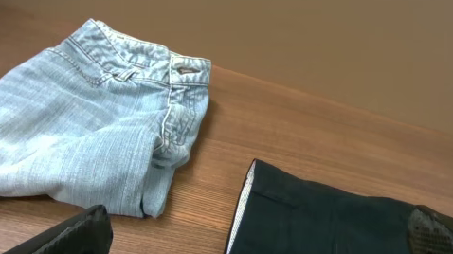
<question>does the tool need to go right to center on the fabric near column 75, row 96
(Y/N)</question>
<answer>N</answer>
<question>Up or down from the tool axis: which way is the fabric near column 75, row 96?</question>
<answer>down</answer>
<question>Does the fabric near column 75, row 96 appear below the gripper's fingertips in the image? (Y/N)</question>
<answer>N</answer>
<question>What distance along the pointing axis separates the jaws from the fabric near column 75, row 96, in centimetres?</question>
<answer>25.1 centimetres</answer>
